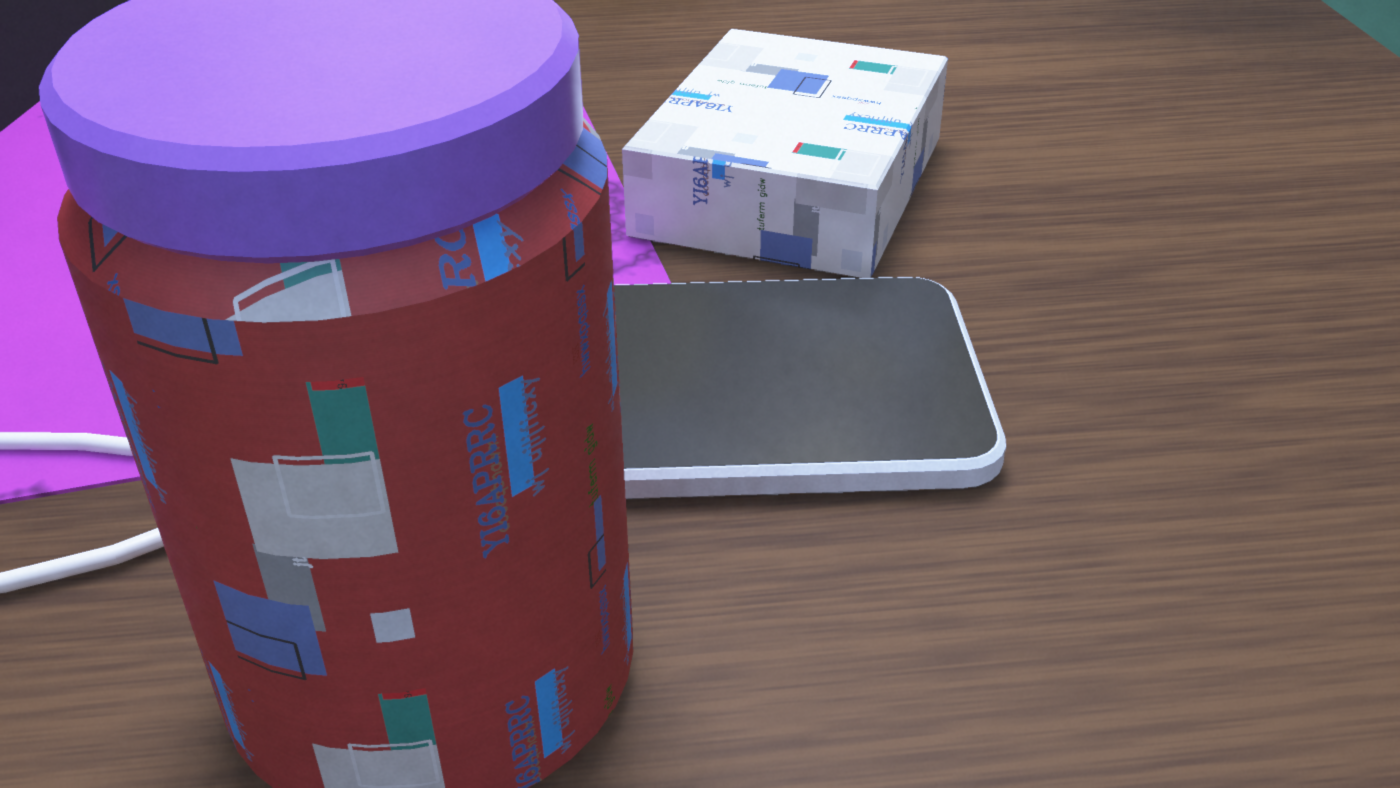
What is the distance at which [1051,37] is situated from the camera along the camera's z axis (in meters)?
0.489

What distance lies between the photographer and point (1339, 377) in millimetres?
317

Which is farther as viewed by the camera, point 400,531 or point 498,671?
point 498,671

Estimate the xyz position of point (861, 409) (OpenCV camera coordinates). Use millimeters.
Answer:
(36, 3, 293)

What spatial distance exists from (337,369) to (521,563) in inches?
1.77

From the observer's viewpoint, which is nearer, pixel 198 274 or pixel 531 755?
pixel 198 274

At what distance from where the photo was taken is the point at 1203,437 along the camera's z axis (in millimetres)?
299

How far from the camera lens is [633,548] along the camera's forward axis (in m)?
0.271

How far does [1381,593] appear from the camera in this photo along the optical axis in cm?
25.9

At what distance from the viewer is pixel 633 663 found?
24.6 cm

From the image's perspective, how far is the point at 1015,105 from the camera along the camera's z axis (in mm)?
442

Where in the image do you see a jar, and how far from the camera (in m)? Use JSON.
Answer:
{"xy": [363, 369], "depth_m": 0.159}

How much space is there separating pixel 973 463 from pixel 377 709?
0.139m

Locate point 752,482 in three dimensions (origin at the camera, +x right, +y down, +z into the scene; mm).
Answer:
(11, 19, 278)

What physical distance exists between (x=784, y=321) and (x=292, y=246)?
7.20 inches

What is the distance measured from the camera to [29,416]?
0.306 m

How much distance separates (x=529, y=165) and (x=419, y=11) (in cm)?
3.3

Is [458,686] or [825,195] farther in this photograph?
[825,195]
